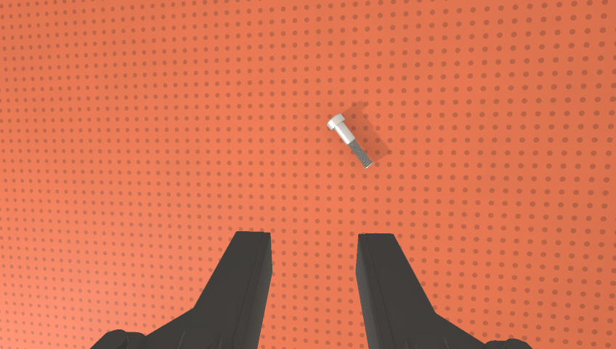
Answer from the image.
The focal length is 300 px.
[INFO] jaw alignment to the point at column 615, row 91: right: 9 inches / up: 1 inch
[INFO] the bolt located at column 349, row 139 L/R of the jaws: right
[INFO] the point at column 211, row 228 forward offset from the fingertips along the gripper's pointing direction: 7 inches
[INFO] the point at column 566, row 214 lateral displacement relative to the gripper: right: 8 inches
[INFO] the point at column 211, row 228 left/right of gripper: left
